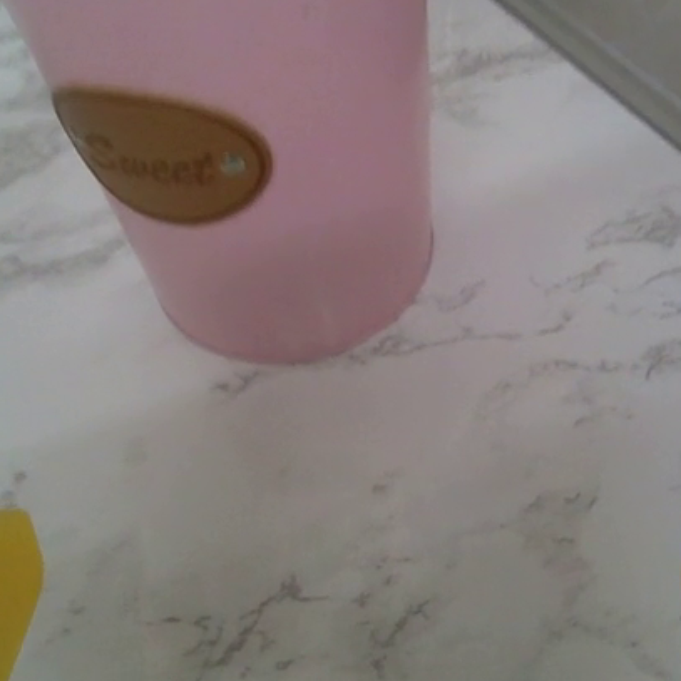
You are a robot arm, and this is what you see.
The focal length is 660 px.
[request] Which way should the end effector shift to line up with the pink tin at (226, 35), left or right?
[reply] Left.
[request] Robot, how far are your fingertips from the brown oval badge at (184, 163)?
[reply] Approx. 0.097 metres.
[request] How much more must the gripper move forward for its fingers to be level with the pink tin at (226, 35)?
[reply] Approx. 0.068 metres.
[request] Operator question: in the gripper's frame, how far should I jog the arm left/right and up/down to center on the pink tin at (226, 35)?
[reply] 0.027 metres left and 0.064 metres up.
